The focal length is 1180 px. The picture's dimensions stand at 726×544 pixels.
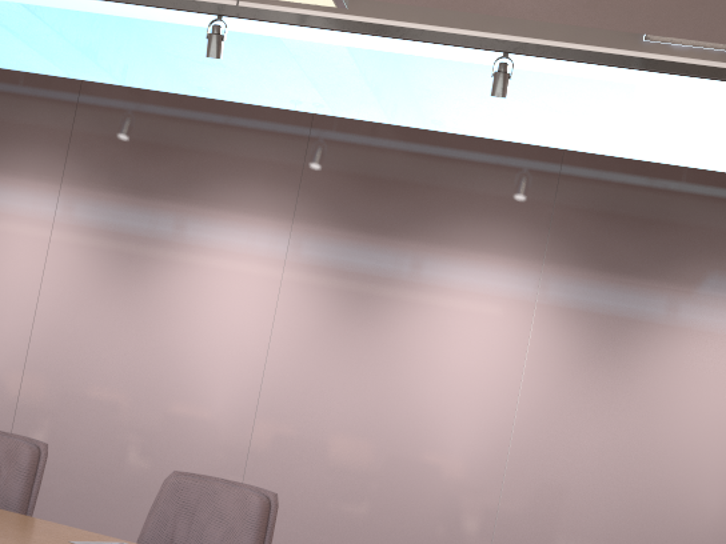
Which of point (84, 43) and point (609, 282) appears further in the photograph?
point (84, 43)

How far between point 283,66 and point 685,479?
365cm

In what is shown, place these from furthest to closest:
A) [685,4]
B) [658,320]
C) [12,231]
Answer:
[12,231] > [658,320] > [685,4]

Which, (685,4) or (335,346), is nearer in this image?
(685,4)

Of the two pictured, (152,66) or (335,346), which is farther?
(152,66)

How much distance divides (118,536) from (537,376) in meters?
2.77

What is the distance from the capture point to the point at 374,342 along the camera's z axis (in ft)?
23.5

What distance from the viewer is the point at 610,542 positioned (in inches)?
266

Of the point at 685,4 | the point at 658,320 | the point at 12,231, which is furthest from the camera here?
the point at 12,231

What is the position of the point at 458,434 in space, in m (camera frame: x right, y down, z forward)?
(0.57, 0.96, 6.99)

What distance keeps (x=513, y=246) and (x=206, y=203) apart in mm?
1934

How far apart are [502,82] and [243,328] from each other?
2376 mm

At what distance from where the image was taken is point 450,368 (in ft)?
23.1

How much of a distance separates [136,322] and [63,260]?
0.64 metres

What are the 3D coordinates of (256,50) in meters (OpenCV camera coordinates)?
(-0.70, -1.45, 7.90)

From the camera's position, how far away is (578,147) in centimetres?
744

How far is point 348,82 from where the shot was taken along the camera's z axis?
25.5ft

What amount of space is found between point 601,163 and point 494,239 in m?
0.77

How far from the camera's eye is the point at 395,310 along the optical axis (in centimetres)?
716

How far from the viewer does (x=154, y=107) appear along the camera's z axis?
25.0 feet

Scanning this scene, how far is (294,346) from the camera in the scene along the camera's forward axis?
724 cm

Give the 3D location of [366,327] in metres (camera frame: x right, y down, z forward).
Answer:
(0.02, 0.34, 7.18)

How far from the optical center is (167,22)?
804 cm
